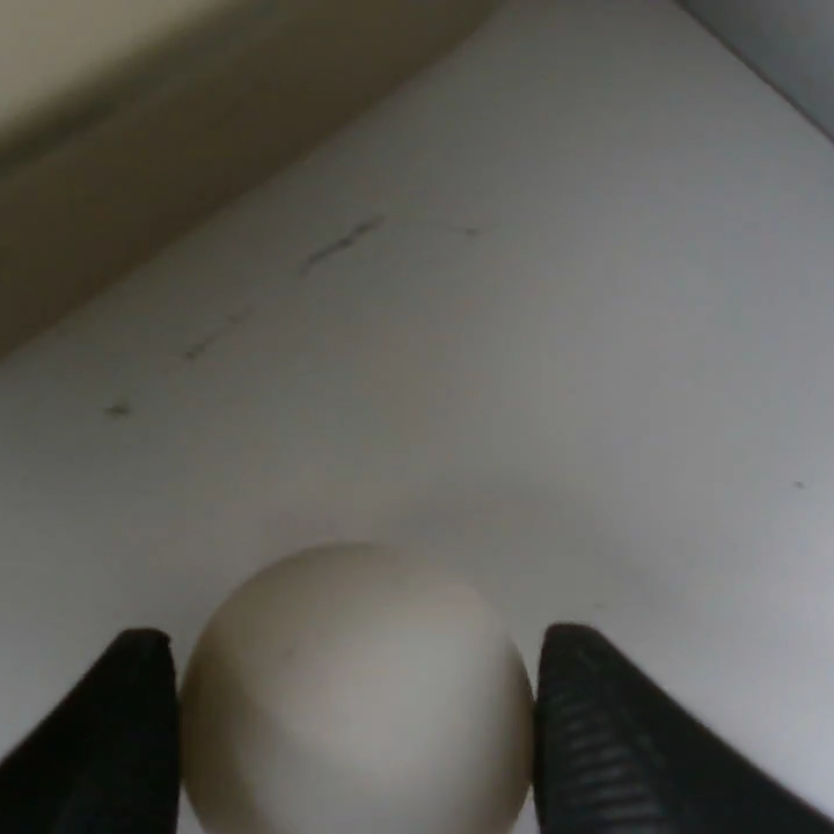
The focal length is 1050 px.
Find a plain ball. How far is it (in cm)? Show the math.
Pixel: (357, 702)
Edges: (183, 689), (529, 689)
Size in pixels = 529 - 183 = 346 px
True size ≈ 3.8 cm
Distance from the camera = focal length * true size / size in pixels = 1050 * 3.8 / 346 = 11.5 cm
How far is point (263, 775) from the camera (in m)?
0.106
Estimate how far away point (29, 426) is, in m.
0.153
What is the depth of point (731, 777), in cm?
8.4
